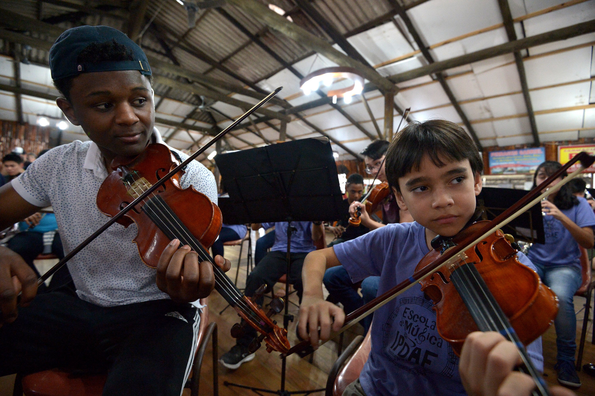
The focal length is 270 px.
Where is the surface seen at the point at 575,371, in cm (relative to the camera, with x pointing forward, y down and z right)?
(206, 130, 209)

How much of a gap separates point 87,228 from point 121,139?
0.43m

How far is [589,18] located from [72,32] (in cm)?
727

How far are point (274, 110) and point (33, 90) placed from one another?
8.14 m

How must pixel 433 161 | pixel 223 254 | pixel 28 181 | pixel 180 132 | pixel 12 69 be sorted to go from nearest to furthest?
1. pixel 433 161
2. pixel 28 181
3. pixel 223 254
4. pixel 12 69
5. pixel 180 132

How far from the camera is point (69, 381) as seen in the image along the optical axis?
0.94 metres

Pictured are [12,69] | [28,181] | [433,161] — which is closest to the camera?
[433,161]

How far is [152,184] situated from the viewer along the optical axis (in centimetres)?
103

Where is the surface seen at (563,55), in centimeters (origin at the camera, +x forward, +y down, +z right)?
(560, -291, 542)

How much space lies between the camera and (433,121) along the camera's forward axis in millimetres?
1052

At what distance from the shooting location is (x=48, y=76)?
29.3 feet

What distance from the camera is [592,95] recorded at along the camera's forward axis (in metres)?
6.37

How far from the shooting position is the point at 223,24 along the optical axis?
720 cm

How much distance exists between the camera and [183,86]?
7.63 meters

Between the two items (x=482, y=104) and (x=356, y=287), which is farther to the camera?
(x=482, y=104)

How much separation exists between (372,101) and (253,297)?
29.0ft

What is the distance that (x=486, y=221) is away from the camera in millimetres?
865

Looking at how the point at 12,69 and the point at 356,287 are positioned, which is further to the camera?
the point at 12,69

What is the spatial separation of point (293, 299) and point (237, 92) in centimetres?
686

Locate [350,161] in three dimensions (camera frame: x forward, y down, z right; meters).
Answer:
(12.45, -1.65, 2.40)

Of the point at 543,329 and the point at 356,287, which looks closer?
the point at 543,329

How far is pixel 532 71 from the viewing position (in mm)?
6211

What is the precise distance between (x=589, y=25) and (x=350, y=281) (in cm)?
598
